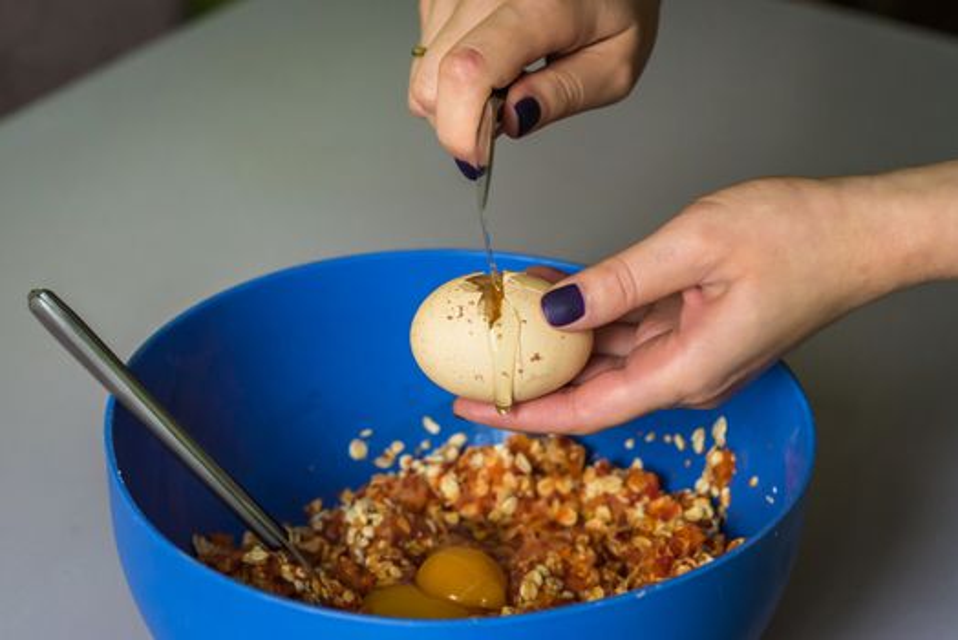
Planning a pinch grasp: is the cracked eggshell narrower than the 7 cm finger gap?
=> yes
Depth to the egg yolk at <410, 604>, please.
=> The estimated depth of the egg yolk at <410, 604> from the camera is 66.8 cm.
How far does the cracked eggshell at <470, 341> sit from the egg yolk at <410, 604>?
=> Between the egg yolk at <410, 604> and the cracked eggshell at <470, 341>, the distance is 8.9 cm.
